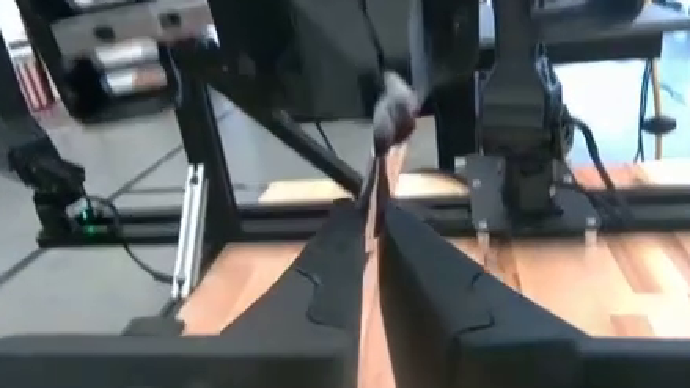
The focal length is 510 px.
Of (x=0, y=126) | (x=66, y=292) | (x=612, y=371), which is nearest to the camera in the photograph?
(x=612, y=371)

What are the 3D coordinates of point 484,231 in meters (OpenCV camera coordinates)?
(0.148, 0.039, 0.548)

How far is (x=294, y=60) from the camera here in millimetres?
137

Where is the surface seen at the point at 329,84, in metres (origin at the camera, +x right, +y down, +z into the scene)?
(-0.003, -0.022, 0.101)

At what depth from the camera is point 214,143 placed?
22.70 inches

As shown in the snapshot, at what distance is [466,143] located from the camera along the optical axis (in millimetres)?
962

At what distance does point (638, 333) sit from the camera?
1.355 feet

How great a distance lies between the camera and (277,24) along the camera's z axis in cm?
13.7

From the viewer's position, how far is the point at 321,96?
0.360ft

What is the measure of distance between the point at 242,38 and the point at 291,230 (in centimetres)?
48.5

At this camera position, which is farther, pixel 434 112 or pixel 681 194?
pixel 434 112

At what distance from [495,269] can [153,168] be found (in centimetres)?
314.0

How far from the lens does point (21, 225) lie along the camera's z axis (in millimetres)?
2689

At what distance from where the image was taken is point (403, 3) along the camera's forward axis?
0.09 m

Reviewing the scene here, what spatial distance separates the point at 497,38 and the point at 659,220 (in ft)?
0.84

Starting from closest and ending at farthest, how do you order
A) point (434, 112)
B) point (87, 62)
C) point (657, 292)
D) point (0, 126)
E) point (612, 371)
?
point (612, 371) < point (87, 62) < point (657, 292) < point (0, 126) < point (434, 112)

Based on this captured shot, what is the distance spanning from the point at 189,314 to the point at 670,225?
19.63 inches

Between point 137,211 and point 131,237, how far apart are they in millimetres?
59

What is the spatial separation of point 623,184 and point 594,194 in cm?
7.0

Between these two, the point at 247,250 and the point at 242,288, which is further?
the point at 247,250

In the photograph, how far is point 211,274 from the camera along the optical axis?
573 mm

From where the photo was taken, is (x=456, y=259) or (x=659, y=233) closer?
(x=456, y=259)

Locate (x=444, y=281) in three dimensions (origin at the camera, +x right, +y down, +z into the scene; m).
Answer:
(0.014, 0.012, 0.073)
